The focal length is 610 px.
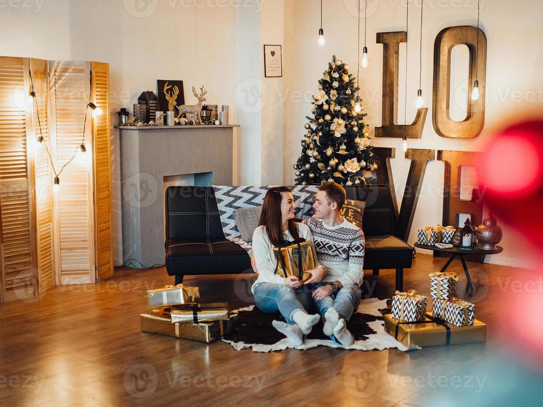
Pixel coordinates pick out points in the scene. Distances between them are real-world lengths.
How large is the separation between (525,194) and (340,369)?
317 centimetres

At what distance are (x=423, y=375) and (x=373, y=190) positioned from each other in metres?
2.17

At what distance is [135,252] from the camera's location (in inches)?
223

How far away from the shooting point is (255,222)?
15.6ft

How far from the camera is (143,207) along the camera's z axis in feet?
18.3

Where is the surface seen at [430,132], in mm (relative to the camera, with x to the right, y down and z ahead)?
(1594, -711, 6098)

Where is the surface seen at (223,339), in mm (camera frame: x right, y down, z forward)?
(-291, 833, 3721)

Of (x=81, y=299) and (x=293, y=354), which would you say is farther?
(x=81, y=299)

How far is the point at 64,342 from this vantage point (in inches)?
147

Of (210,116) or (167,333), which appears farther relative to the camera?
(210,116)

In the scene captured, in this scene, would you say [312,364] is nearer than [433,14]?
Yes

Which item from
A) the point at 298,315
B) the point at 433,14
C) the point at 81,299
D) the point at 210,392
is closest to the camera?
the point at 210,392

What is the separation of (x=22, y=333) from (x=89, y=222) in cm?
134

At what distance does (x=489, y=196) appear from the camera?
19.0 ft

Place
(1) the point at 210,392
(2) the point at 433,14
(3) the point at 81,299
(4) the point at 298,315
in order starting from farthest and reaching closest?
1. (2) the point at 433,14
2. (3) the point at 81,299
3. (4) the point at 298,315
4. (1) the point at 210,392

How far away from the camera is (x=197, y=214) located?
490 cm

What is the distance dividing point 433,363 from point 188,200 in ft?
7.79

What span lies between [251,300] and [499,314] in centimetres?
178

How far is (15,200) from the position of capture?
4564 millimetres

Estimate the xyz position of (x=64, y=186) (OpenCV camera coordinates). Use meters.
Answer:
(-1.68, -0.14, 4.97)

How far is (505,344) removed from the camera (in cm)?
371

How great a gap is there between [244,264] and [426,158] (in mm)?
2601

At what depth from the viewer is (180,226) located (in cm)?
485
